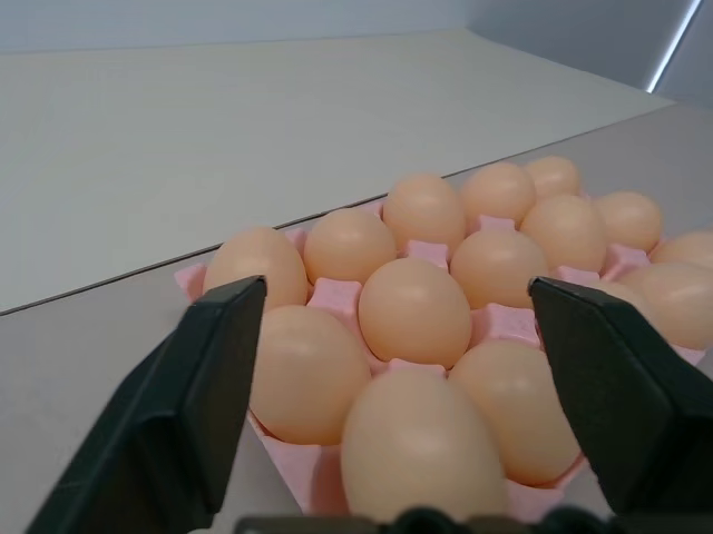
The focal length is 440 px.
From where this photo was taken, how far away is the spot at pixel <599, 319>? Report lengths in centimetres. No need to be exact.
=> The spot at pixel <599, 319> sits about 8 cm away.
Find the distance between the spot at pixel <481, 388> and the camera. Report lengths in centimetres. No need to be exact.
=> 13 cm or so.
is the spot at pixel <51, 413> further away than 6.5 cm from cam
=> Yes.
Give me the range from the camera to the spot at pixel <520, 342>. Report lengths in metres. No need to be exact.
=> Maybe 0.15 m.
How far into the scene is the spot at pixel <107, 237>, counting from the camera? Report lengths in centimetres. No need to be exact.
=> Looks like 22 cm.
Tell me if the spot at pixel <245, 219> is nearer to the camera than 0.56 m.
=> Yes.
